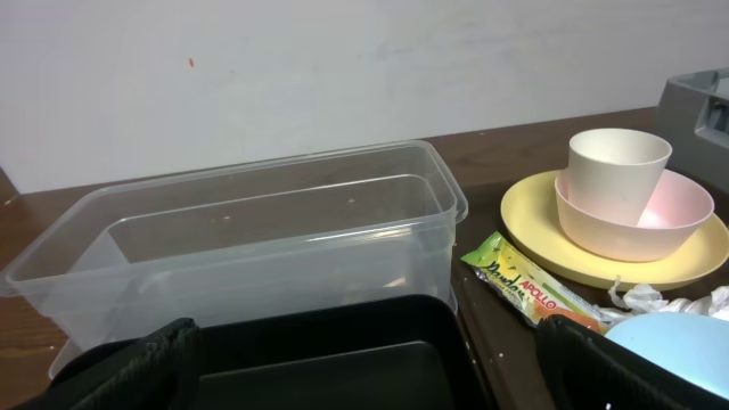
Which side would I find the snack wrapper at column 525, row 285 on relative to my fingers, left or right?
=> Right, that's it.
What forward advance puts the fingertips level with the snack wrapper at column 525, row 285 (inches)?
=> About 6.7 inches.
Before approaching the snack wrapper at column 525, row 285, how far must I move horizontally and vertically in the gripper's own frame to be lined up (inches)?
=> Aligning the claw with the snack wrapper at column 525, row 285 in the tool frame takes 5.1 inches to the right and 4.7 inches down.
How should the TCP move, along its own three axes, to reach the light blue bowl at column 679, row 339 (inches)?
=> It's 7.3 inches to the right, 3.8 inches down and 3.5 inches forward.
